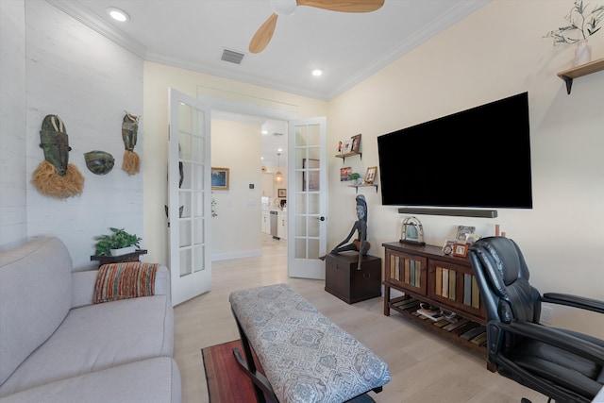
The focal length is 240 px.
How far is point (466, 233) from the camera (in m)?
2.15
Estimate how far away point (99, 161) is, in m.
2.36
